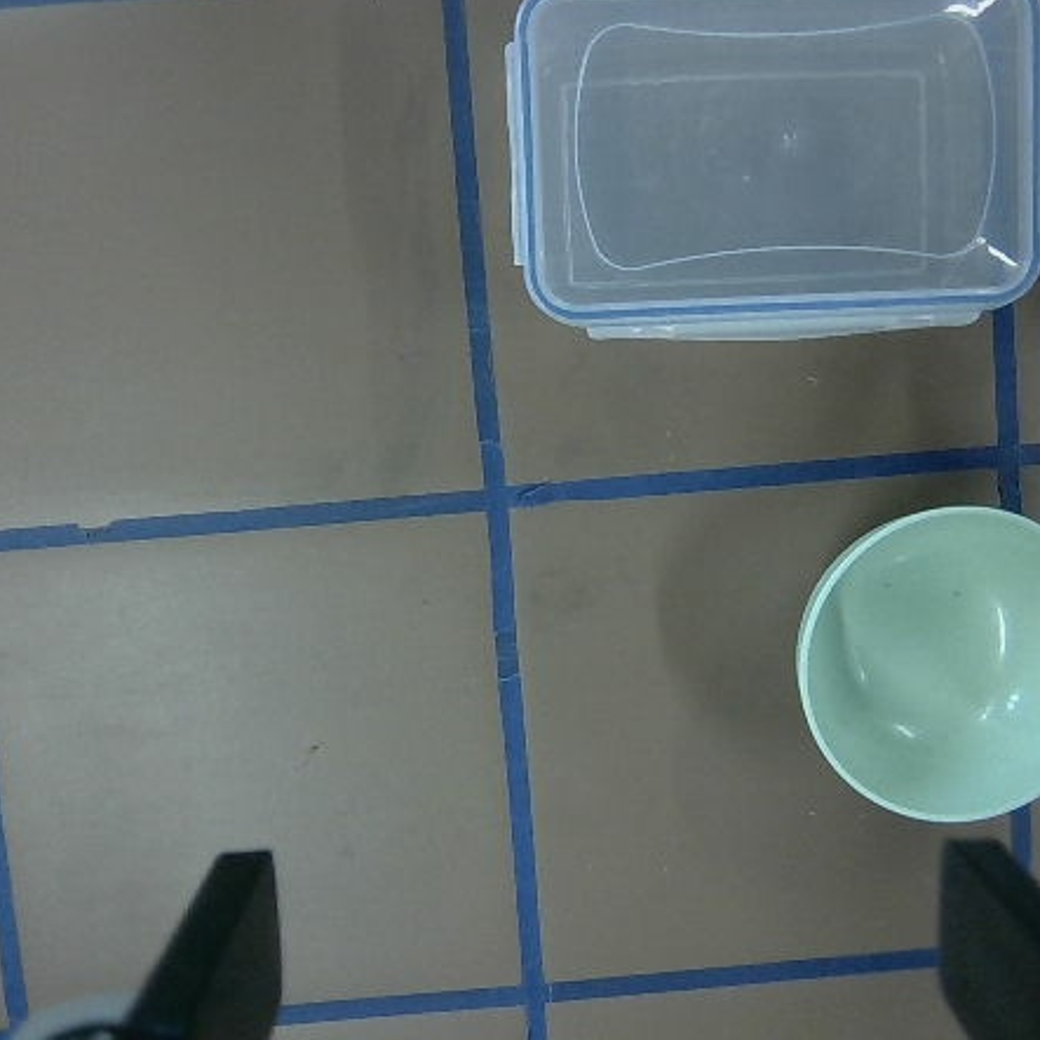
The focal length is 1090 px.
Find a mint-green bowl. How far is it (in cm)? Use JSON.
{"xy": [956, 639], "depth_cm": 50.1}
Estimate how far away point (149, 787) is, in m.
0.505
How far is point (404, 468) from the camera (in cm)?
49.6
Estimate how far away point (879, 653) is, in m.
0.502
